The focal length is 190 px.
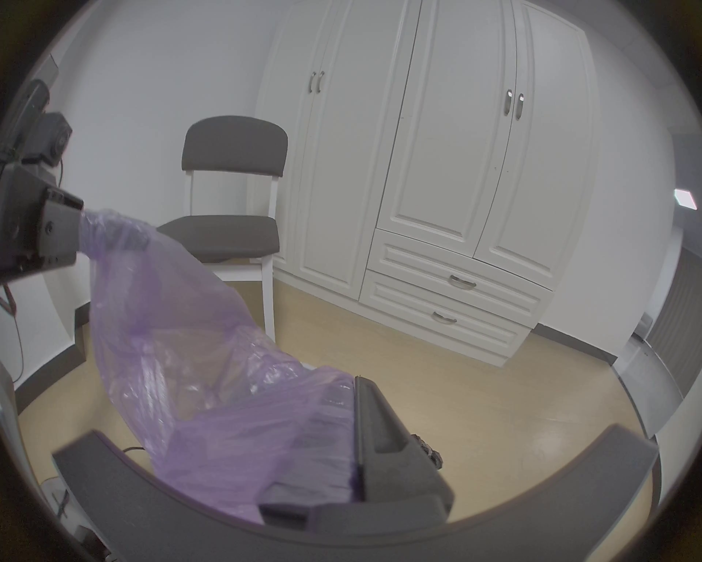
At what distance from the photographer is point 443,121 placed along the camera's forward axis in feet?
1.642

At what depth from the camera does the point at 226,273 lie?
0.389 meters

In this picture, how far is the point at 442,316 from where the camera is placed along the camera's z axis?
30.22 inches

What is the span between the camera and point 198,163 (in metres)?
0.477

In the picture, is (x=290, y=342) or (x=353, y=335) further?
(x=353, y=335)

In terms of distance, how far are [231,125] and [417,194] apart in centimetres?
71.8

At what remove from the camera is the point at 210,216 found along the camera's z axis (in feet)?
1.788

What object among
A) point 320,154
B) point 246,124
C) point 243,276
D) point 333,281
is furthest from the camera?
point 333,281

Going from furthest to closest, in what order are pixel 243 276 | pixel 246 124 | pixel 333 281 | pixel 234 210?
pixel 234 210 → pixel 333 281 → pixel 246 124 → pixel 243 276

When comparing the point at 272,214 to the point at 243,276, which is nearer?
the point at 243,276

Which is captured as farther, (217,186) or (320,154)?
(217,186)

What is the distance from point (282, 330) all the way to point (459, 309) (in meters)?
0.748

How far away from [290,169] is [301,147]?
0.114 metres

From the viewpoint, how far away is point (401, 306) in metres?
0.837

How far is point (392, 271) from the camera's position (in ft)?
2.583

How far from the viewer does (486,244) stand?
0.603 metres

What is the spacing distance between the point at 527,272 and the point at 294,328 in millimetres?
973

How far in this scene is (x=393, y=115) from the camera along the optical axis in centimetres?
55.6

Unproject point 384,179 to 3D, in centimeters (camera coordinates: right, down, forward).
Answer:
(12.4, -38.7, 66.8)

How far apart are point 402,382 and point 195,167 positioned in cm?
107.4

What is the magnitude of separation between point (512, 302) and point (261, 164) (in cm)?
108.6

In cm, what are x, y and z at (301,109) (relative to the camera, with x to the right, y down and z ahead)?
(-23.0, -78.1, 66.2)

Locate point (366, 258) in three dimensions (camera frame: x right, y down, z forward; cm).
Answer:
(6.7, -9.7, 81.9)
